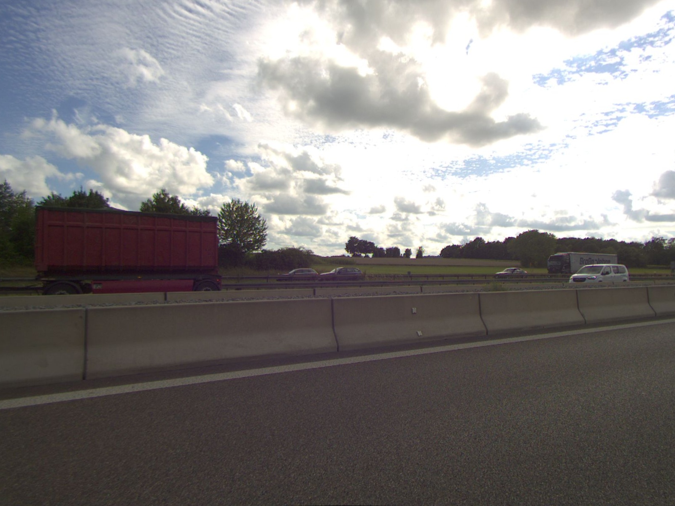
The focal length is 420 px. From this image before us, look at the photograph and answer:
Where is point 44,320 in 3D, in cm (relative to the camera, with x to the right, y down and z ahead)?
(-351, 77, 504)

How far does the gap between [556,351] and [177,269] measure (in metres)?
15.9

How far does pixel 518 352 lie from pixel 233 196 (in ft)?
152

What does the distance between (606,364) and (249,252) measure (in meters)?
15.8

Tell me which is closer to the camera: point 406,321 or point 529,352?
point 529,352

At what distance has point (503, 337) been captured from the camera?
25.5ft

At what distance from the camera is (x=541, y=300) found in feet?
31.8

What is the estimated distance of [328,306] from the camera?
6962mm

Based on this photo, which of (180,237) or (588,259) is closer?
(180,237)

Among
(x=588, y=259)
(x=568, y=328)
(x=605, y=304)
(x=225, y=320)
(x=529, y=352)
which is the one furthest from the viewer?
(x=588, y=259)

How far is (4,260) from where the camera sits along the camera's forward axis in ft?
49.3

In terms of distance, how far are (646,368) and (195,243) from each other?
53.9ft

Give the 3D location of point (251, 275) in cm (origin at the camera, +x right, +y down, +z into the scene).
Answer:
(-402, 100, 1956)

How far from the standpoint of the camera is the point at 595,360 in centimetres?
614

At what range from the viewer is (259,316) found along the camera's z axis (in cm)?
635

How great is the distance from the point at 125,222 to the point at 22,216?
3.61 meters

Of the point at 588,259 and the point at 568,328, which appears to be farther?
the point at 588,259

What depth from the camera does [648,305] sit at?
39.3 ft

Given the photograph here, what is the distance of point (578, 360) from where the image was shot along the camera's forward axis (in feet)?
20.3

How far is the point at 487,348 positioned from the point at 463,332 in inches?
51.7

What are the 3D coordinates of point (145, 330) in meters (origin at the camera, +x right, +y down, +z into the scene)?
(-2.57, 1.00, 5.62)

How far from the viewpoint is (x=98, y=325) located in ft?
17.4

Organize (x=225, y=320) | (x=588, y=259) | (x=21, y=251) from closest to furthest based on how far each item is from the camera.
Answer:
(x=225, y=320)
(x=21, y=251)
(x=588, y=259)
